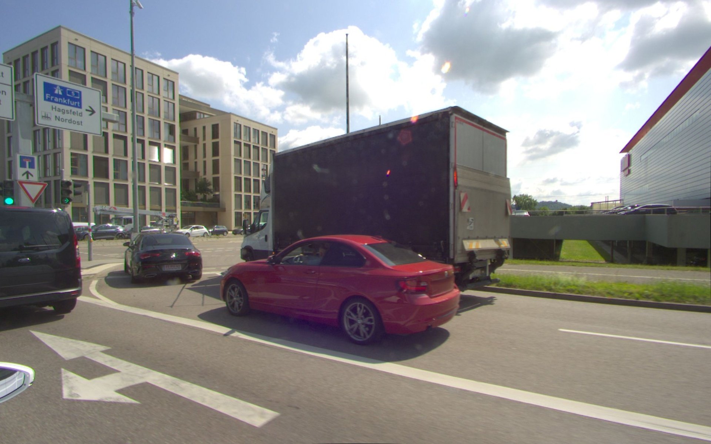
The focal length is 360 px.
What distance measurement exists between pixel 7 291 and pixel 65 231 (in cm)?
143

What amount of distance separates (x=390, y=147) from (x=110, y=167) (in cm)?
5845

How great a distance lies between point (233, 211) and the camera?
74.1 m

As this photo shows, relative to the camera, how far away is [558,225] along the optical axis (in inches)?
803

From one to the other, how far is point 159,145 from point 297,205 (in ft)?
196

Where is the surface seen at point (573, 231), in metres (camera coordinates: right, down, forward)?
(11.97, 0.13, 20.05)

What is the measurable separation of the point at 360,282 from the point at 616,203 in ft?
215

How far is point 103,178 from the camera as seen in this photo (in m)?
52.2

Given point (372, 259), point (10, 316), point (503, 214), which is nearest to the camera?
point (372, 259)

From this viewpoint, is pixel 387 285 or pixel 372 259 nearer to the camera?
pixel 387 285

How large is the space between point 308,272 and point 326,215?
4.08 meters

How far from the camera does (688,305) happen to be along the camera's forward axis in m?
7.06

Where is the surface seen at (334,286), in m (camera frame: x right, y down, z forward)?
(-0.30, 0.79, 5.12)

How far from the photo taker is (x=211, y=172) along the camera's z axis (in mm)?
76481

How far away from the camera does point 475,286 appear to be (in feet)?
24.5

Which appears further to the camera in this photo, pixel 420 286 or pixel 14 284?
pixel 14 284

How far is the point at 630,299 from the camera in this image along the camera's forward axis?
762 cm

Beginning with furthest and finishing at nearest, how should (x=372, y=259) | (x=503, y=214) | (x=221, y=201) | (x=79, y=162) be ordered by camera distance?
(x=221, y=201), (x=79, y=162), (x=503, y=214), (x=372, y=259)

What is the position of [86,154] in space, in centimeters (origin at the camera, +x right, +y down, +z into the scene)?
(-3754, -989, 5067)

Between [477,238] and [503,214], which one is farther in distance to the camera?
[503,214]

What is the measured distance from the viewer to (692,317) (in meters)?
6.50

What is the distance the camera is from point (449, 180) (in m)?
6.92

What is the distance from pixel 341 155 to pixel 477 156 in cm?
332
